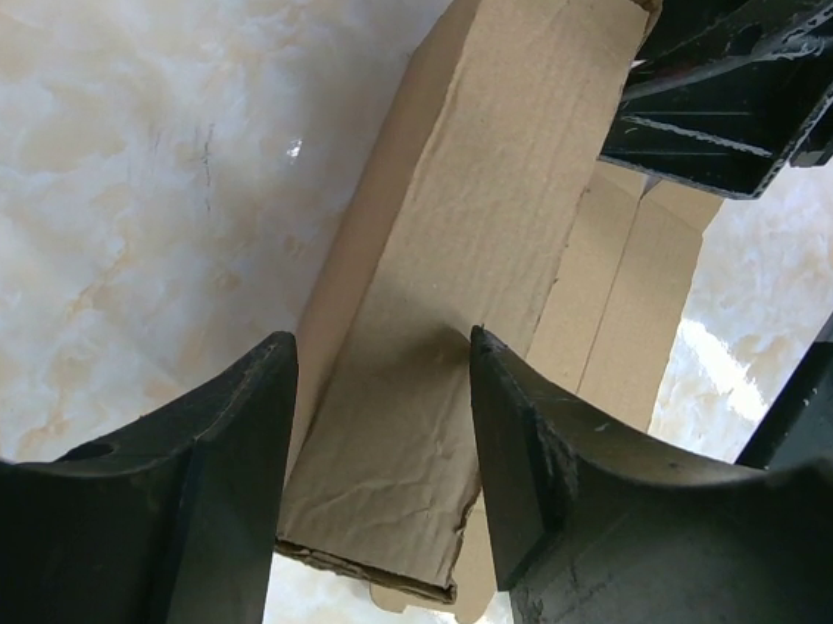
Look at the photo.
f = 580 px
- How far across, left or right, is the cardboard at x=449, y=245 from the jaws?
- 1.8 centimeters to the right.
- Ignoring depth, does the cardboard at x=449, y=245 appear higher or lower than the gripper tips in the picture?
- Higher.
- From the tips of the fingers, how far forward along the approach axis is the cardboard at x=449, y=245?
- Approximately 2.0 centimeters.
